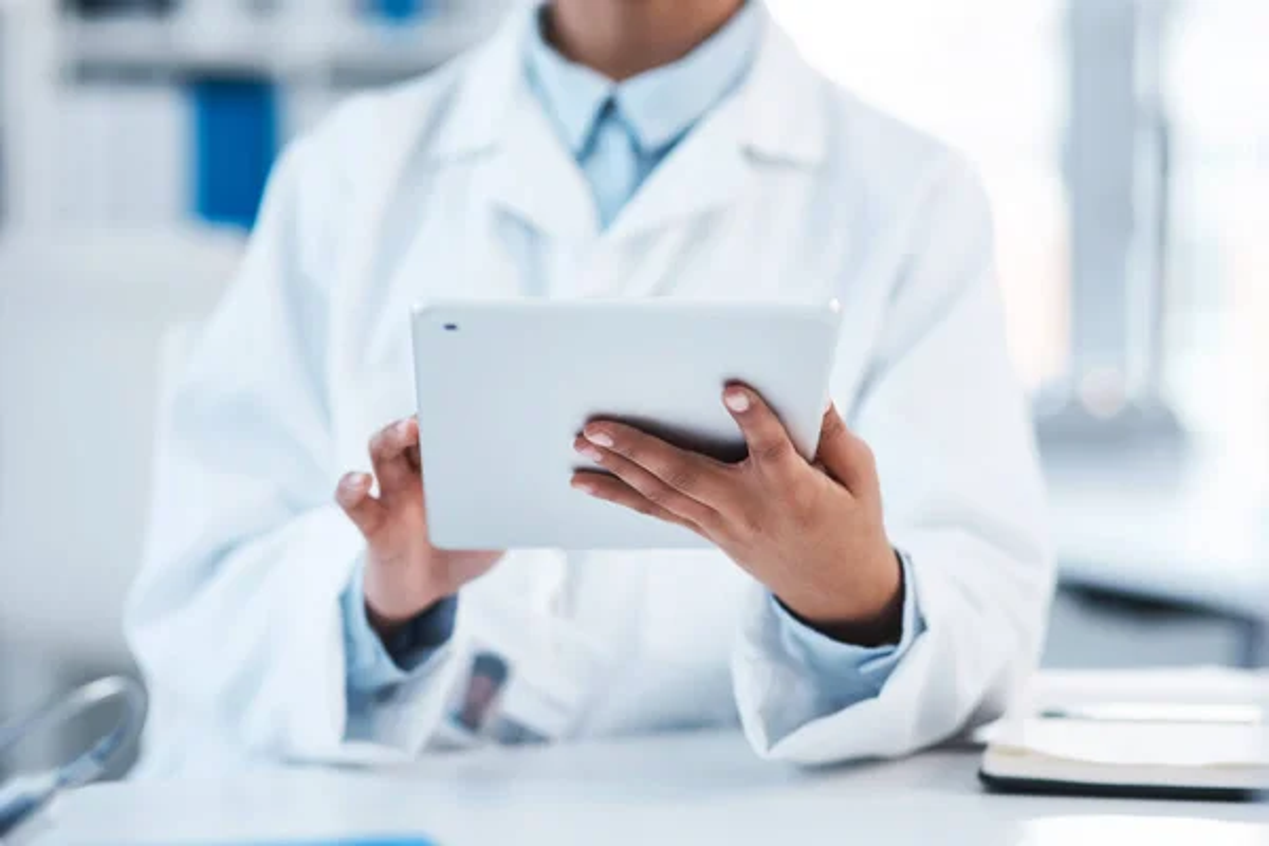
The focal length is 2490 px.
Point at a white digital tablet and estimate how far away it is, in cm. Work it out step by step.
Position in the image: (580, 381)
Edges: (424, 449), (834, 343)
Span in pixels = √((834 - 424)² + (449 - 343)²) = 423 px
Real span ≈ 24.0 cm
Depth = focal length · real span / span in pixels = 2490 · 24.0 / 423 = 141.3 cm
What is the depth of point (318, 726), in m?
1.617
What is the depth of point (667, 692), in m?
1.744
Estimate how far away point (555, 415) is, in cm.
143.3
